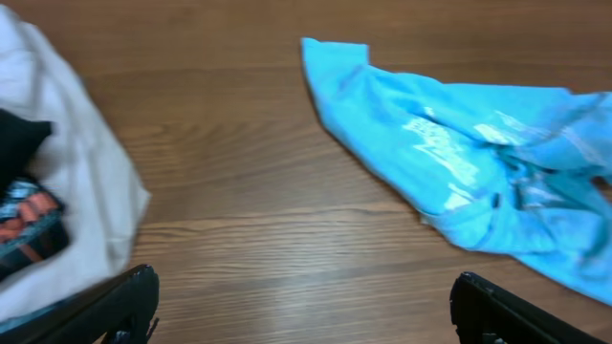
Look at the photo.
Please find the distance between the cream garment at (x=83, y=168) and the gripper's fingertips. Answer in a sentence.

The separation between the fingertips and the cream garment at (x=83, y=168) measures 29.0 cm.

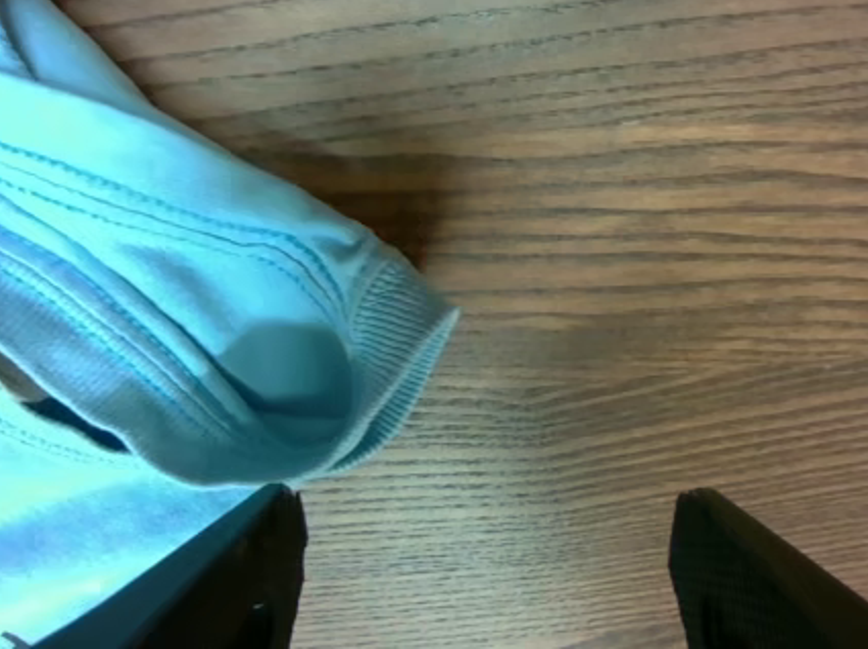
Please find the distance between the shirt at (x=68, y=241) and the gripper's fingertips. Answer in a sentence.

The separation between the fingertips and the shirt at (x=68, y=241) measures 12.2 cm.

